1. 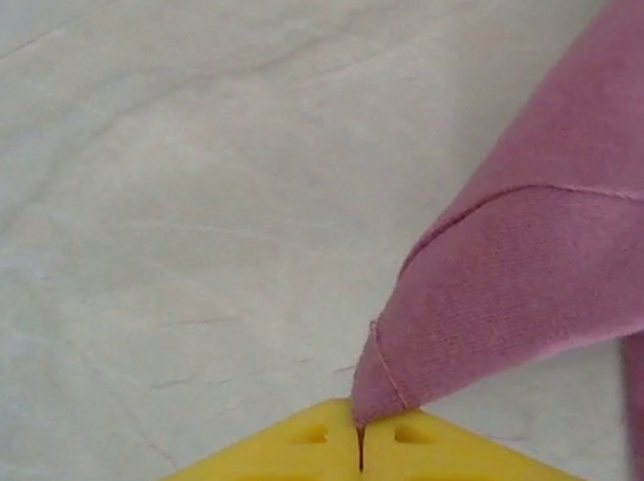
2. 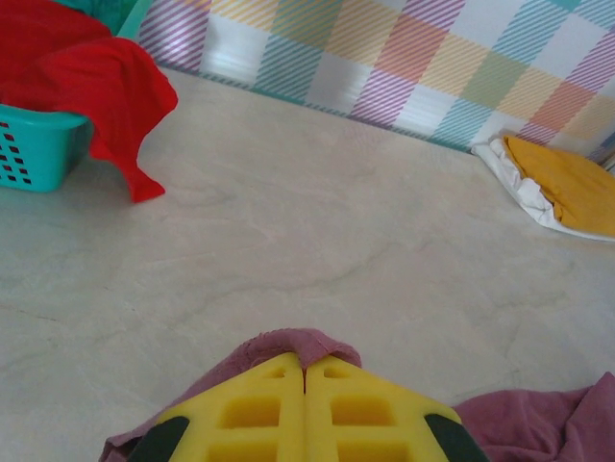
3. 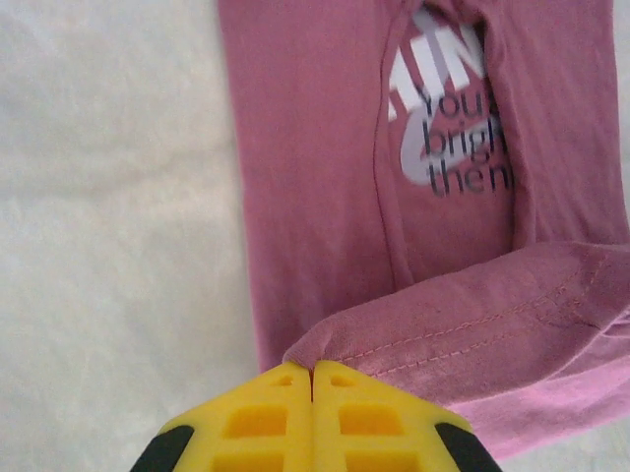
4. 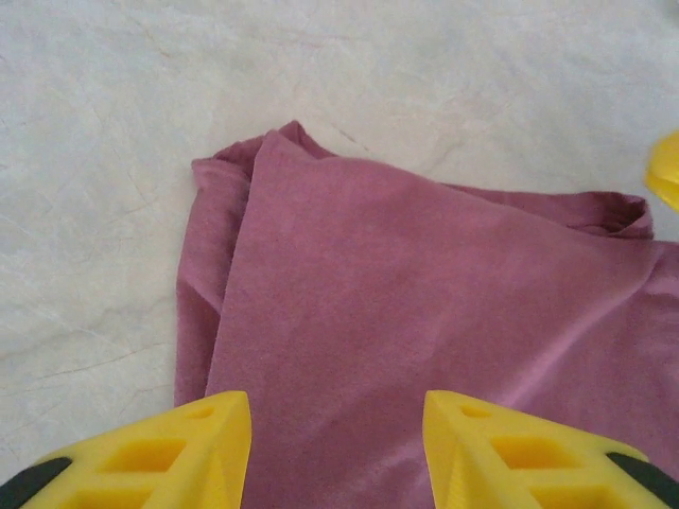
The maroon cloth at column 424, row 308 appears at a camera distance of 0.186 metres.
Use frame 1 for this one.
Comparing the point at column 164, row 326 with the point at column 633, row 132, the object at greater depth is the point at column 164, row 326.
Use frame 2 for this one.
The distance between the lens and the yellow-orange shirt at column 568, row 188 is 0.662 metres.
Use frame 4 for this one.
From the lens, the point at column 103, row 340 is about 0.153 metres away.
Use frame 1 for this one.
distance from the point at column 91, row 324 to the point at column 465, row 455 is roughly 0.150 metres
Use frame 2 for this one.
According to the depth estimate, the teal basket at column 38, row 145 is 0.268 metres from the camera.
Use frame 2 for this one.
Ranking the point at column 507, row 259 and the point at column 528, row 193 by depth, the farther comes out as the point at column 528, row 193.
